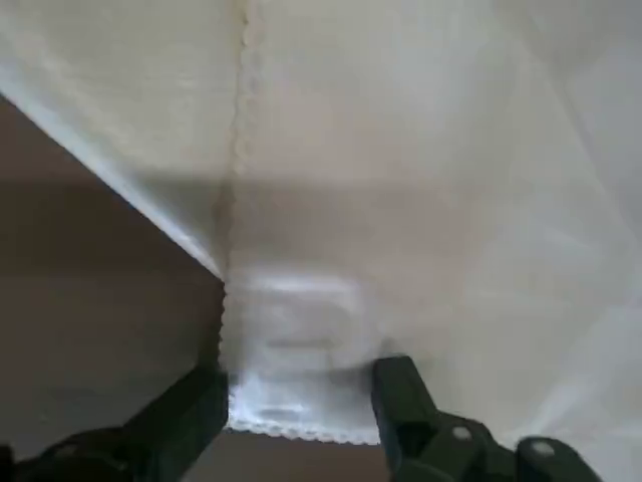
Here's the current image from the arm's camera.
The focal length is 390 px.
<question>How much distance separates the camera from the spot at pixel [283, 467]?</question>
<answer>0.160m</answer>
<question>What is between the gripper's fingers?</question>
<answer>Edge of a pale, scalloped sheet</answer>
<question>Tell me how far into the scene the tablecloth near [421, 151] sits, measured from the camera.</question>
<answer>0.135m</answer>
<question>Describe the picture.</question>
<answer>Two black gripper fingers are at the scalloped edge of a shiny, cream-coloured sheet that is partly folded over a brown surface.</answer>
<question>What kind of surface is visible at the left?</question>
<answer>A plain brown surface</answer>
